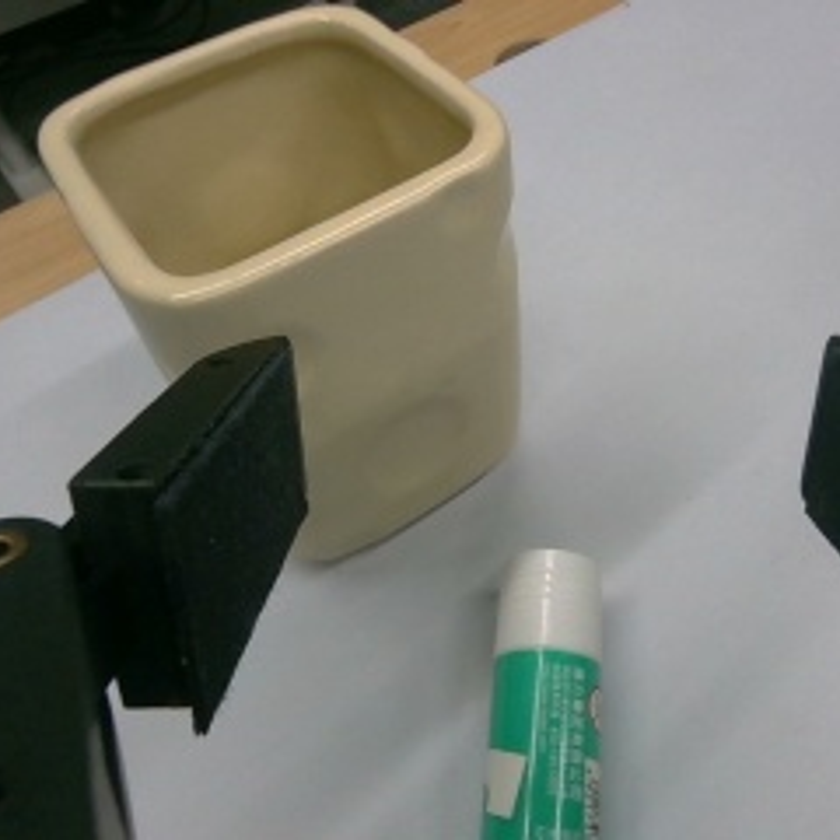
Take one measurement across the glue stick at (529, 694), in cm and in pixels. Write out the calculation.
Physical size ≈ 2.4 cm
Endpoints: (491, 694), (600, 694)
Apparent size = 600 − 491 = 109 px
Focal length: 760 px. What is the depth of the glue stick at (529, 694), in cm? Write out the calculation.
Depth = focal length × physical size / apparent size = 760 × 2.4 / 109 = 16.7 cm
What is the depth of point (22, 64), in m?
1.740
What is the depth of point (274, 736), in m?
0.189
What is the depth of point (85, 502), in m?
0.071
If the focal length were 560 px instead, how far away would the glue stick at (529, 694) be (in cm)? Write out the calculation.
Depth = focal length × physical size / apparent size = 560 × 2.4 / 109 = 12.3 cm
